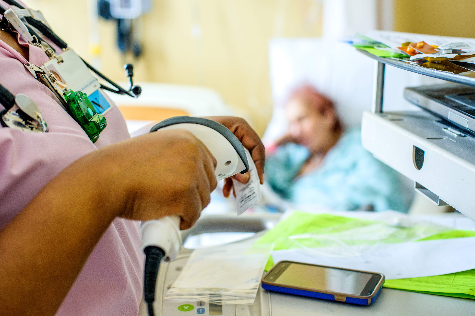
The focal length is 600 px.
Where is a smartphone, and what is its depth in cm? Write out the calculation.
Pixel: (323, 282)
Endpoints: (262, 276), (380, 288)
Apparent size = sqrt((380 - 262)**2 + (288 - 276)**2) = 119 px
Physical size ~ 14.1 cm
Distance from the camera = focal length * physical size / apparent size = 600 * 14.1 / 119 = 71.1 cm
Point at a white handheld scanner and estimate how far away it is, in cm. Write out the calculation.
Pixel: (223, 170)
Endpoints: (157, 247), (220, 124)
Apparent size = sqrt((220 - 157)**2 + (247 - 124)**2) = 138 px
Physical size ~ 14.0 cm
Distance from the camera = focal length * physical size / apparent size = 600 * 14.0 / 138 = 60.9 cm
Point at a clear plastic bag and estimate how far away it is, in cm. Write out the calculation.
Pixel: (222, 274)
Endpoints: (164, 298), (268, 257)
Apparent size = sqrt((268 - 164)**2 + (298 - 257)**2) = 112 px
Physical size ~ 14.1 cm
Distance from the camera = focal length * physical size / apparent size = 600 * 14.1 / 112 = 75.5 cm
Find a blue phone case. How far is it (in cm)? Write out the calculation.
Pixel: (319, 294)
Endpoints: (262, 288), (374, 300)
Apparent size = sqrt((374 - 262)**2 + (300 - 288)**2) = 113 px
Physical size ~ 13.0 cm
Distance from the camera = focal length * physical size / apparent size = 600 * 13.0 / 113 = 69.0 cm
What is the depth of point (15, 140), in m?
0.562
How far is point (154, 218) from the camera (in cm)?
54.8
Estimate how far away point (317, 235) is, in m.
0.858
